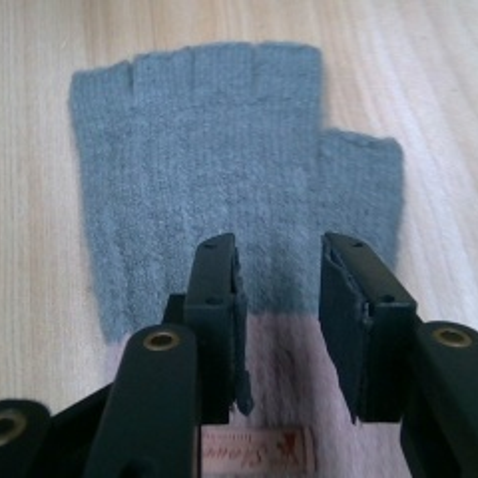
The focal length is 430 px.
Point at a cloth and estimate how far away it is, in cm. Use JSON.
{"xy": [206, 164], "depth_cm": 15.4}
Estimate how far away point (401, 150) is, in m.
0.16
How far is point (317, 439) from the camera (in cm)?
13.8
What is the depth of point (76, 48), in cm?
17.4
